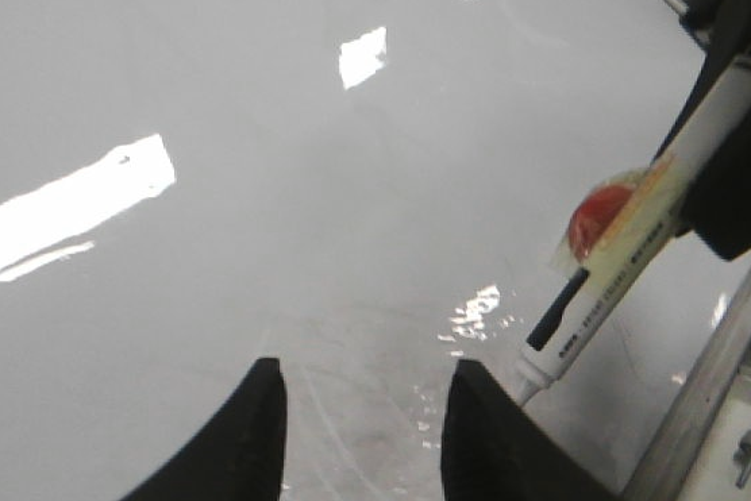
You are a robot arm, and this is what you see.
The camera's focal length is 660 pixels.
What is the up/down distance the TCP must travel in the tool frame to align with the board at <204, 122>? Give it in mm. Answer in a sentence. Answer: For the arm to point straight at the board at <204, 122>, its up/down shift in the gripper's own frame is 4mm up.
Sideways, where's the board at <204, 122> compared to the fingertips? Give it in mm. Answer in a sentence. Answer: The left/right gap between the gripper fingers and the board at <204, 122> measures 72mm left.
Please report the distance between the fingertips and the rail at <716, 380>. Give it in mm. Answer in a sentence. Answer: The distance from the fingertips to the rail at <716, 380> is 313mm.
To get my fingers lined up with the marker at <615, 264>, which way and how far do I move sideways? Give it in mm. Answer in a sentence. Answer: The lateral move that lines the hand up with the marker at <615, 264> is 75mm right.
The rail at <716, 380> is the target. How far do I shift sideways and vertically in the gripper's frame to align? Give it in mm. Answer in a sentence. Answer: The sideways and vertical offset from the gripper's axis to the rail at <716, 380> is 191mm right and 137mm down.
